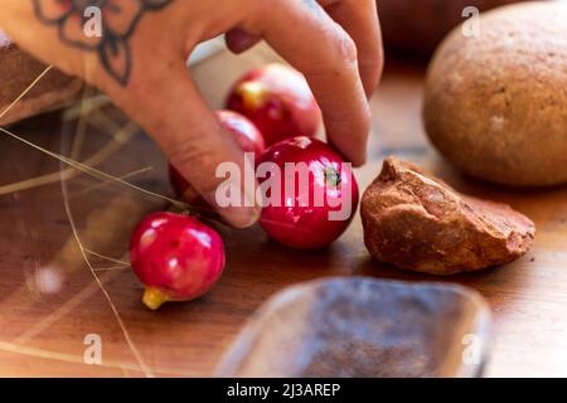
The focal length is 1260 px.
Looking at this photo, what's the depth of the red round fruit located at (309, 194)?
about 17.1 inches
Find the depth of the brown rock located at (437, 224).
about 16.8 inches
How far does pixel (495, 171) lie from the point of view of this shot?
about 19.4 inches
If you measured straight from the red round fruit located at (309, 194) to the brown rock located at (437, 224) with a ruler, what would you get?
about 1.8 inches
Kindly provide the distance between pixel (300, 270) and pixel (69, 64).
about 4.3 inches
